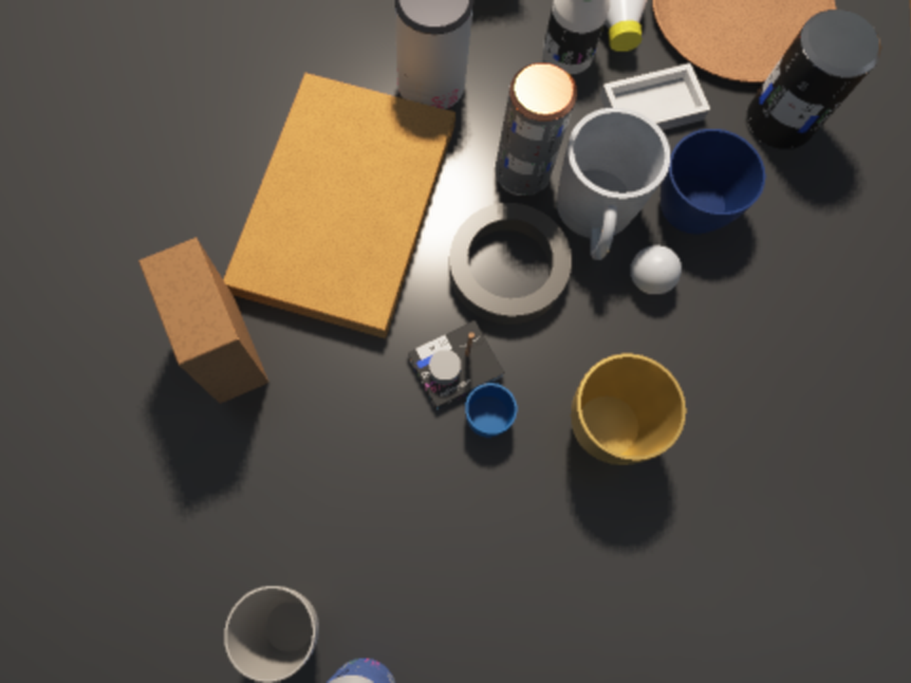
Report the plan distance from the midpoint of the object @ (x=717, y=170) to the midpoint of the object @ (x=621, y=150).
About 9.2 cm.
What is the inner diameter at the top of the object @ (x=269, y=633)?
About 5.9 cm.
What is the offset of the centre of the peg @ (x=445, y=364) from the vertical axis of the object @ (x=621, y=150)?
About 21.7 cm.
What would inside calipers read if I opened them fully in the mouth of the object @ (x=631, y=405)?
About 7.7 cm.
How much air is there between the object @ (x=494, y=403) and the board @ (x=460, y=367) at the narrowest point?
About 0.6 cm.
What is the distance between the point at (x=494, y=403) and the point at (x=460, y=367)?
About 4.6 cm.
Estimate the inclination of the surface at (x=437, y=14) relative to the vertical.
About 90 degrees.
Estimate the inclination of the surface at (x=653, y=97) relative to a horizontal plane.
About 0 degrees.
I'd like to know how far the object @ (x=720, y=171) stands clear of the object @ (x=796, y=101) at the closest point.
About 5.4 cm.
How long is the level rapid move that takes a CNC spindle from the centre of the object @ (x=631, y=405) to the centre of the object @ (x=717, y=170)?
About 23.1 cm.
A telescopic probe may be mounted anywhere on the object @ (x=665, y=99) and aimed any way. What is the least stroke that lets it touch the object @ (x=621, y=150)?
About 3.3 cm.
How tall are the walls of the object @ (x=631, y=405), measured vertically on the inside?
About 7.7 cm.
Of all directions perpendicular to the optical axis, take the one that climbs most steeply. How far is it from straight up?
About 73 degrees.
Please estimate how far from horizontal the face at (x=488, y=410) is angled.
About 0 degrees.
